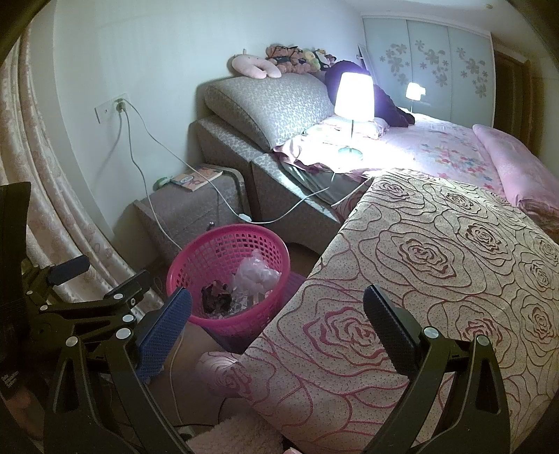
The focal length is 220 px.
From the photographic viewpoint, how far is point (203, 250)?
40.1cm

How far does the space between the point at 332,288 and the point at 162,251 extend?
36.98 inches

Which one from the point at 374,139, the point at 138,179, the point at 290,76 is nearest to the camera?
the point at 138,179

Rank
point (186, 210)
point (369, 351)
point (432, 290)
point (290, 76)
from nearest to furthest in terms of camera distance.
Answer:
point (369, 351), point (432, 290), point (186, 210), point (290, 76)

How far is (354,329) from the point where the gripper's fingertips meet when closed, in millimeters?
94

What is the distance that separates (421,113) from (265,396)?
3.80 metres

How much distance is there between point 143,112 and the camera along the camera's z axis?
777 mm

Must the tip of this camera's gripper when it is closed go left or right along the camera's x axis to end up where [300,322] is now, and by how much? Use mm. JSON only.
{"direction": "right", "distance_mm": 20}

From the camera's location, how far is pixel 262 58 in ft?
3.83

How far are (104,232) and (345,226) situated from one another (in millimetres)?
985

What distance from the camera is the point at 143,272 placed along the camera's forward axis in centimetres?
14.8

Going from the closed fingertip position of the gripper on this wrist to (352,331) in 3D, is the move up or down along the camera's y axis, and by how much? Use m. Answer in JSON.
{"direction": "down", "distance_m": 0.053}

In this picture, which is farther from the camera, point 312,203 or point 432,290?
point 312,203

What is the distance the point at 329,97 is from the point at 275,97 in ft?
1.84

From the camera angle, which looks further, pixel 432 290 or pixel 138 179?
pixel 138 179

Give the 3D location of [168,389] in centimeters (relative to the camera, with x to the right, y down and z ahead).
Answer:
(-43.3, 63.6, 60.1)

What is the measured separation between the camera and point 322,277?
21.7cm

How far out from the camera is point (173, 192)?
89.9cm

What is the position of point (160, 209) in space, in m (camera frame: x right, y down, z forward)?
(-0.479, -0.083, 0.790)

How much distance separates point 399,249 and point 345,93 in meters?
0.70

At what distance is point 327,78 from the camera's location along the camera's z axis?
4.261 feet

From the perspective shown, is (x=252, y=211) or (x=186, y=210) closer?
(x=186, y=210)

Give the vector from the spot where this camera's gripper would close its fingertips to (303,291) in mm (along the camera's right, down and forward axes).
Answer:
(24, 25, 79)

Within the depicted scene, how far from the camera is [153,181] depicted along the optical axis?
37.69 inches

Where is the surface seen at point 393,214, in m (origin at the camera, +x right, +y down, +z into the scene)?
(0.166, -0.022, 0.278)

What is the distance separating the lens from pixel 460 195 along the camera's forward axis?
298 millimetres

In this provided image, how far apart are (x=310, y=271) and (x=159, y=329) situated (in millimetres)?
939
